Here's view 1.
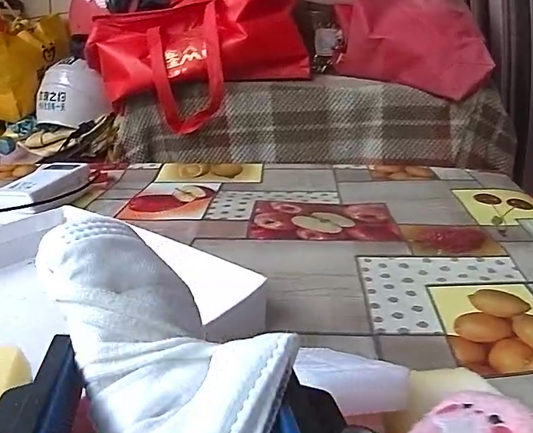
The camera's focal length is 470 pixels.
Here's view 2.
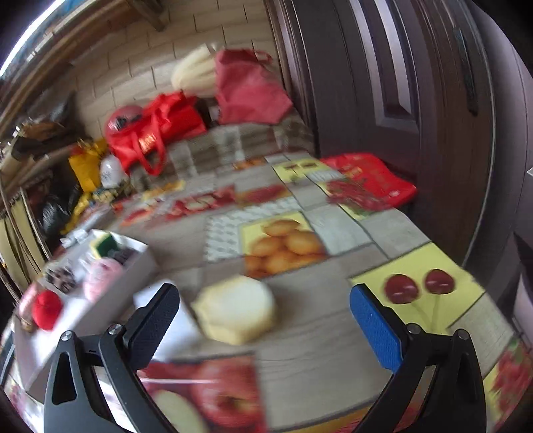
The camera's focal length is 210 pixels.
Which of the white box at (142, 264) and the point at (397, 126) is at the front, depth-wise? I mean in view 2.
the white box at (142, 264)
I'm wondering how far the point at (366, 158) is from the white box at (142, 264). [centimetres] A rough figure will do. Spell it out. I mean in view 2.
seventy-four centimetres
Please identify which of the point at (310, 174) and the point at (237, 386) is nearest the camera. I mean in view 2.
the point at (237, 386)
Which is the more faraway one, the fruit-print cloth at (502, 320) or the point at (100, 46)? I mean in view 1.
the point at (100, 46)
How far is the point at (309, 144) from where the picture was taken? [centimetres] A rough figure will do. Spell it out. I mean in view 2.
seventy-one centimetres
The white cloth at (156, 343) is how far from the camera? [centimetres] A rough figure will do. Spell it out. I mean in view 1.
eleven centimetres
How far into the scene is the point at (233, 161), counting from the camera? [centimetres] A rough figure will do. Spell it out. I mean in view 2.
seventy-three centimetres
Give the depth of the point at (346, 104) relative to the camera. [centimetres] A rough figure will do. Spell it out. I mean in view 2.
sixty-three centimetres
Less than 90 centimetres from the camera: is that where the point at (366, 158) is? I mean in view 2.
yep
